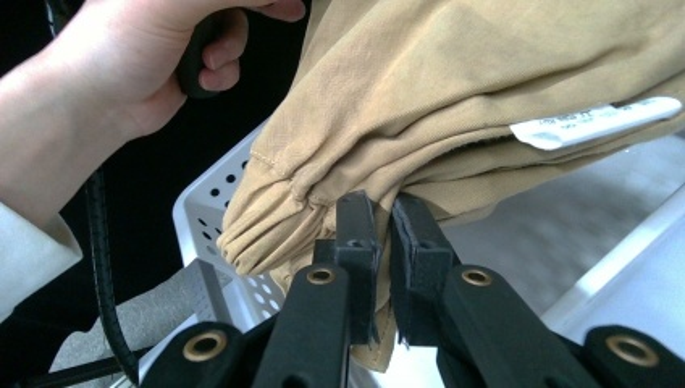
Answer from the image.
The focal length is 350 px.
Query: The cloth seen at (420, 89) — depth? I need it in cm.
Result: 9.5 centimeters.
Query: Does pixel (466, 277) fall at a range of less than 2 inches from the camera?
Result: No.
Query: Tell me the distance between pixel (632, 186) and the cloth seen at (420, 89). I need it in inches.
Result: 7.2 inches.
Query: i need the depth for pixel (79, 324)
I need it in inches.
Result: 44.4 inches.
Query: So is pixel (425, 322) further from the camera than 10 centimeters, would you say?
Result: No.
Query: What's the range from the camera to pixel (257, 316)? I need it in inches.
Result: 8.2 inches.
